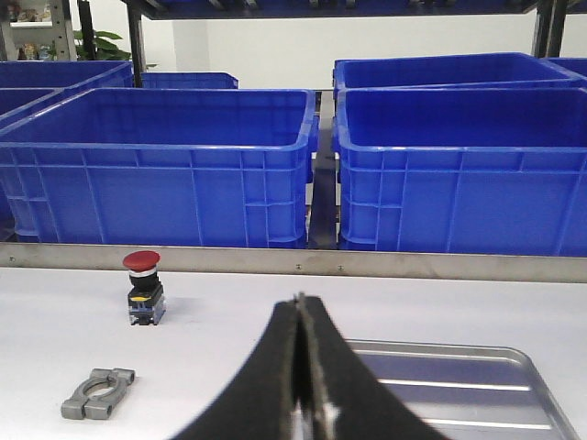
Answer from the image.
Depth aside, aligning with the tray @ (475, 393) needs a move of 0.154 m to the right and 0.215 m down.
The estimated depth of the tray @ (475, 393) from the camera is 0.392 m.
